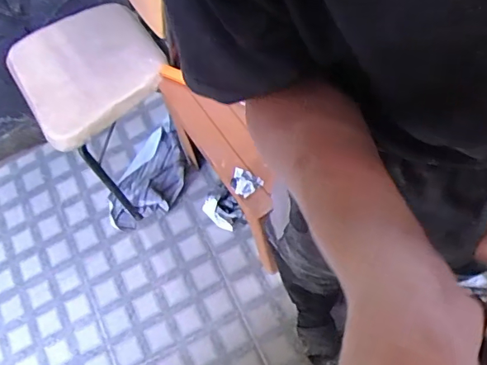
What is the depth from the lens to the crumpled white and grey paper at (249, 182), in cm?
109.2
